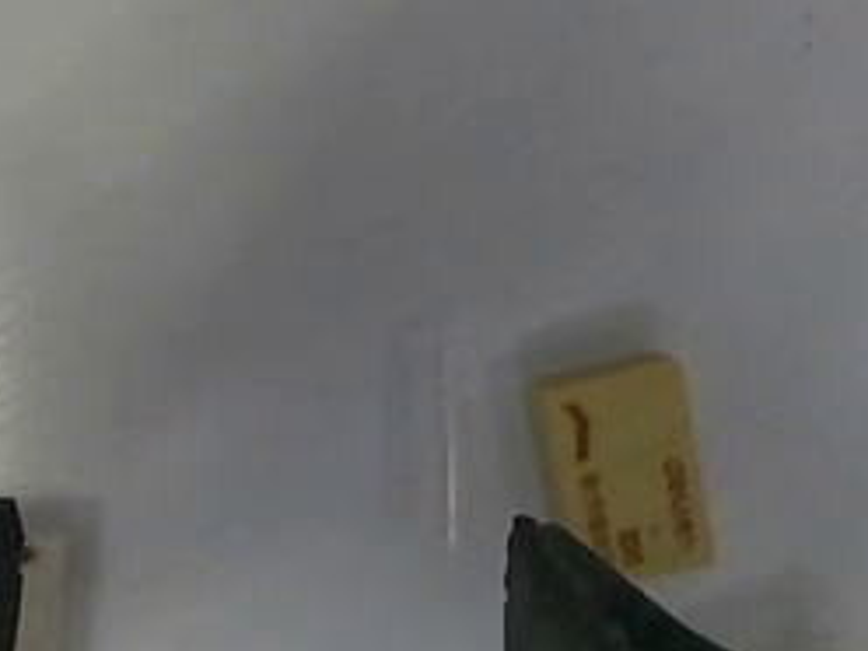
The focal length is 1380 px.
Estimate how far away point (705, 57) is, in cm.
20.6
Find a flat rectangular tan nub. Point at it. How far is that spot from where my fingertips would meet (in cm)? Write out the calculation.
Where the fingertips would meet: pixel (251, 545), depth ≈ 14.9 cm
Flat rectangular tan nub: pixel (628, 467), depth ≈ 20.4 cm
Forward = object depth − fingertip depth = 20.4 − 14.9 = 5.5 cm
Right of the fingertips ≈ 5.4 cm
Down from the fingertips ≈ -0.5 cm
Distance = √(forward² + right² + down²) = √(5.5² + 5.4² + (-0.5)²) = 7.7 cm
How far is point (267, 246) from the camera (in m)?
0.206
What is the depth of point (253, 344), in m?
0.208
